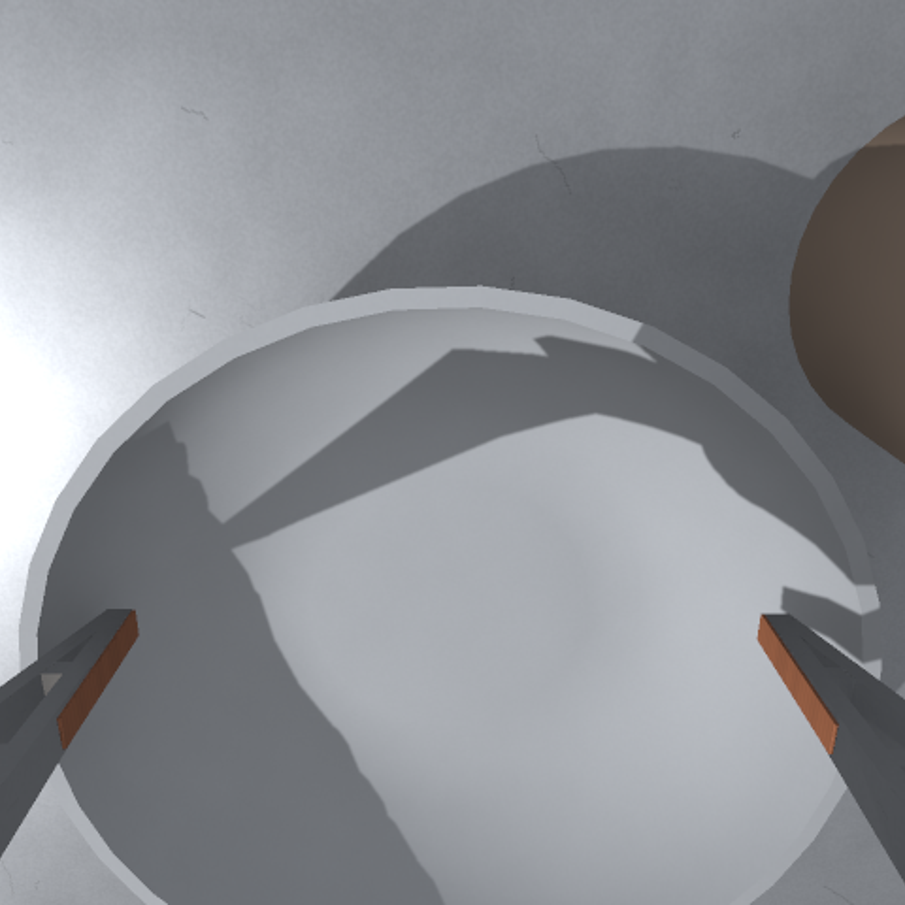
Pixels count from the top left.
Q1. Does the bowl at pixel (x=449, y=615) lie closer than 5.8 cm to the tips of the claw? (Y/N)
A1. Y

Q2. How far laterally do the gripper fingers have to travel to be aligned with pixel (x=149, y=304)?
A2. 5.5 cm to the left, approximately.

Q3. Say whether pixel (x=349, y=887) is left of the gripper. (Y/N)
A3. Y

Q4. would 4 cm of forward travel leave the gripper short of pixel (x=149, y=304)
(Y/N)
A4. N

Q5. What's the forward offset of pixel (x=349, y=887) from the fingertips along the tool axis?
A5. Pixel (x=349, y=887) is 0.7 cm ahead.

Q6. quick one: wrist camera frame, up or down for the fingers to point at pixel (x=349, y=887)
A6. Down, in the image.

